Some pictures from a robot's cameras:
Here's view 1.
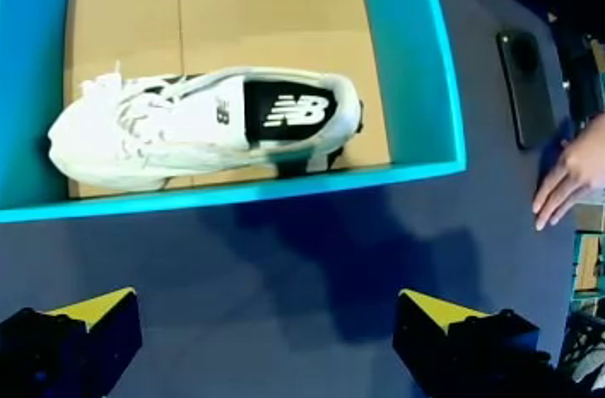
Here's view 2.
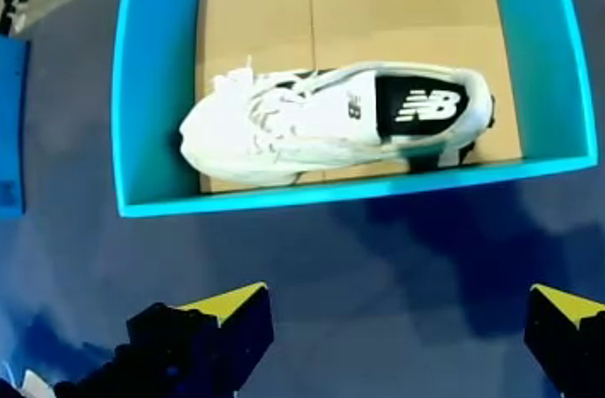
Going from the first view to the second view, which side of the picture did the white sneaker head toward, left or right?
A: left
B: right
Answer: B: right
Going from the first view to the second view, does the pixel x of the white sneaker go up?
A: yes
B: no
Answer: A: yes
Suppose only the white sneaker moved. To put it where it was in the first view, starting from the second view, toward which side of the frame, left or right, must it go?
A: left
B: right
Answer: A: left
